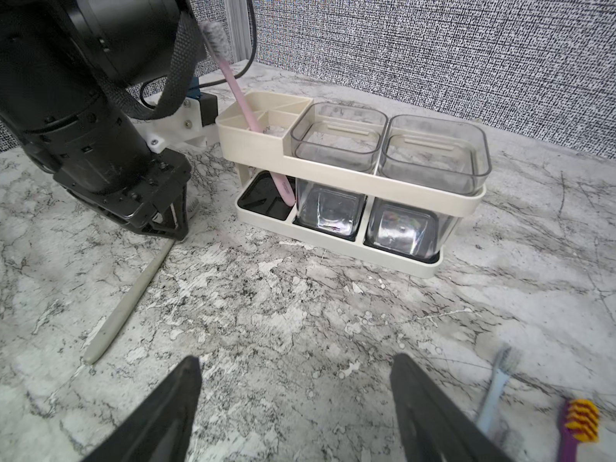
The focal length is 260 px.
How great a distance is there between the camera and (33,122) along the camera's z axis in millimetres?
138

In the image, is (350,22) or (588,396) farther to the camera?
(350,22)

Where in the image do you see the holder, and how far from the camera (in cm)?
(336, 168), 21.1 cm

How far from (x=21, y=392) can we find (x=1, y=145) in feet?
1.584

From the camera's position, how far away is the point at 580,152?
16.53 inches

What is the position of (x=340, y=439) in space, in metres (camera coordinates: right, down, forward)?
(0.021, 0.131, 0.179)

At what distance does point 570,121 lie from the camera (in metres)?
0.412

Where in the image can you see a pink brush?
[234,84]

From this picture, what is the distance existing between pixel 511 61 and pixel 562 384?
0.437 metres

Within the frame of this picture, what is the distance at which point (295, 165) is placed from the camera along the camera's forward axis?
22.3cm

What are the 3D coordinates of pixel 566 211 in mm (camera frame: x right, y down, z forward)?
(317, -23, 333)

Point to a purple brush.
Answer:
(575, 428)

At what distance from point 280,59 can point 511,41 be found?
0.510 meters

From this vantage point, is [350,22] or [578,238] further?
[350,22]

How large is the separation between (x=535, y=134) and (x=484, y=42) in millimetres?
164

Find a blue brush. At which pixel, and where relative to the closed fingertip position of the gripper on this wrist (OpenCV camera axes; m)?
[495,387], offset (0.141, 0.059, 0.103)

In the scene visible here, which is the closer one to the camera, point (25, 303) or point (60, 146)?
point (60, 146)

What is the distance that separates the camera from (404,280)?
0.261 metres

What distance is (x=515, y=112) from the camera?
1.463ft

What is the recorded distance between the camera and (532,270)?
27.4 cm

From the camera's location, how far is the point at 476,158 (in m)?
0.202
